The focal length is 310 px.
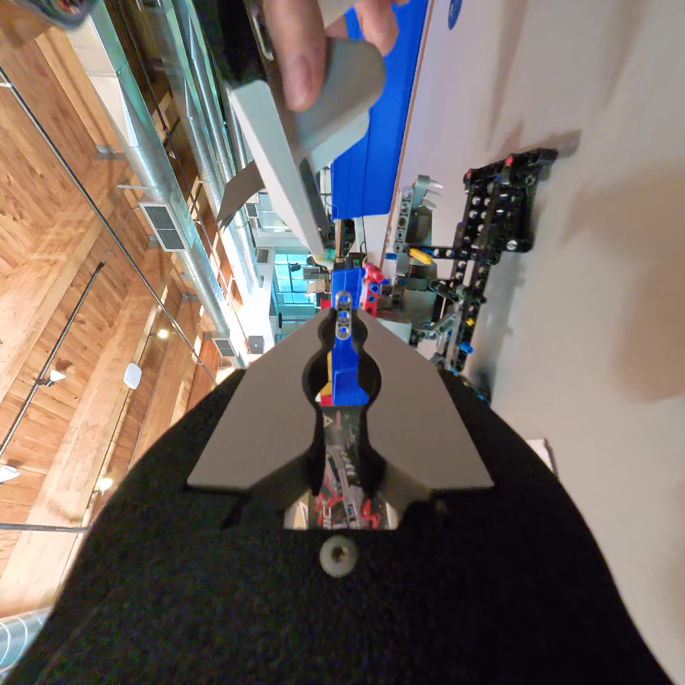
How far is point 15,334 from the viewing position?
2.284 metres

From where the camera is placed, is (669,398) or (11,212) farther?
(11,212)

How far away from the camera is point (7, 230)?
100.17 inches

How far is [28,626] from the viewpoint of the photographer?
1.901 m

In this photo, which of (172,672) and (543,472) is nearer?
(172,672)

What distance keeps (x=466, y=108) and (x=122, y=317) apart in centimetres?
467.7

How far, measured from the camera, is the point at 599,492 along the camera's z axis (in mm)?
132

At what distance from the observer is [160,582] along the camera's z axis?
0.047m

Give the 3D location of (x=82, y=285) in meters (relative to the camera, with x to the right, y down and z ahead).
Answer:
(-2.831, -0.620, 3.349)

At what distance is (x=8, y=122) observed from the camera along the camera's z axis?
2556 millimetres

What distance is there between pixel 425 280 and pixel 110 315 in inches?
181.56

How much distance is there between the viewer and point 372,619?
0.043 m

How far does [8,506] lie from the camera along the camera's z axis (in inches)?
99.97

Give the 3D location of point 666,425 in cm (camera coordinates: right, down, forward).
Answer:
(11.1, 2.9, 10.6)

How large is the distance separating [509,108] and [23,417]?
12.779ft

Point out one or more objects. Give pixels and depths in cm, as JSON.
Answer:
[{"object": "small grey beam", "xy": [343, 314], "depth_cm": 14.4}]

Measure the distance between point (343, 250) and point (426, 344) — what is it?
136.40 inches
